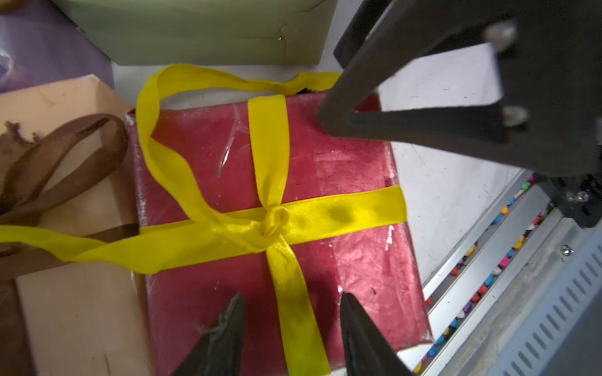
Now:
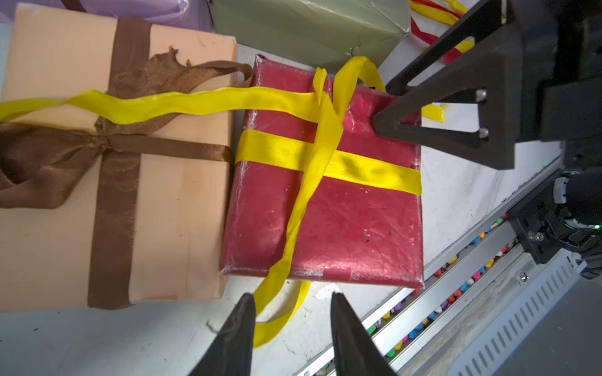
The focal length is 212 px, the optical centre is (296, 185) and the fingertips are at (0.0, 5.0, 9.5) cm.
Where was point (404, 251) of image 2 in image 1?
[397, 306]
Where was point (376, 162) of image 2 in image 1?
[334, 199]
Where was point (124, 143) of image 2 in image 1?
out of view
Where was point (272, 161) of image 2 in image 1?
[185, 260]
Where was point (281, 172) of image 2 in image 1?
[201, 269]
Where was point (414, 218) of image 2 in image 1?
[403, 255]
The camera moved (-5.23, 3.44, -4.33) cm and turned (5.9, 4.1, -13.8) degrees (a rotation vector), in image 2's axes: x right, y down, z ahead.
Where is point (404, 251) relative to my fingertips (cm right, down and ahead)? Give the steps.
Match in image 1: (397, 306)
Lens distortion: small
Without the rotation = (397, 306) rotated by (-5.9, -4.1, 13.8) degrees = (350, 353)
Disparity in y = 353 - 251 = 102 px
Pixels from centre = 353 - 185 = 168 px
Depth = (focal length * move down - pixels from centre * move ahead) / disparity = (212 * 3.44 - 168 * (-4.33)) / 102 = (729.28 - (-727.44)) / 102 = 1456.72 / 102 = 14.3 cm
Right of the camera: about 7.3 cm
Down from the camera: about 4.2 cm
From the fingertips = (right, down, depth) - fingertips = (7.3, 4.2, 14.3) - (0.0, 5.0, 9.5) = (7.3, -0.8, 4.8) cm
Between the fingers? no
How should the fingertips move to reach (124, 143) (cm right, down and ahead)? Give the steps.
Match in image 1: out of view, so can't triangulate
Estimated depth: about 12.3 cm
Right of the camera = (x - centre x) * depth / focal length = (124 - 296) * 12.3 / 212 = -10.0 cm
Down from the camera = (y - centre y) * depth / focal length = (143 - 185) * 12.3 / 212 = -2.4 cm
From the fingertips = (right, down, depth) - fingertips = (-10.0, -2.4, 12.3) - (0.0, 5.0, 9.5) = (-10.0, -7.4, 2.8) cm
Between the fingers? no
